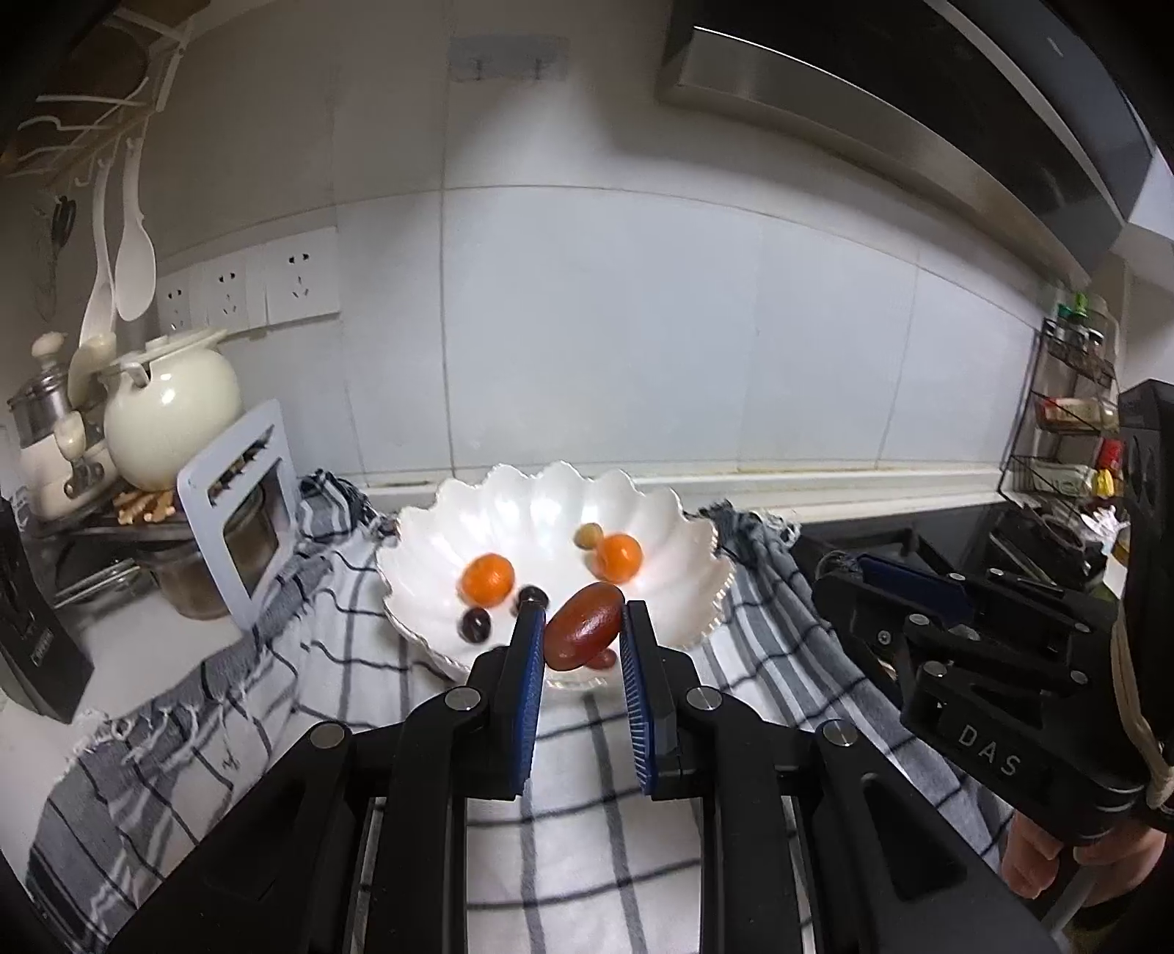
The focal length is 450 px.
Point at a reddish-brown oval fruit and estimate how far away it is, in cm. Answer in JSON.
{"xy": [585, 624], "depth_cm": 11.5}
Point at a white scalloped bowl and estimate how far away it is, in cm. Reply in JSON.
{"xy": [659, 514], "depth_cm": 44.1}
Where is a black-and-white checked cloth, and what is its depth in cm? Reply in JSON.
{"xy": [602, 763], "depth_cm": 26.0}
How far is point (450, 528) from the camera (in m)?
0.41
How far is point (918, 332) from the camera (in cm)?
47.3
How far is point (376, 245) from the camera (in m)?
0.35
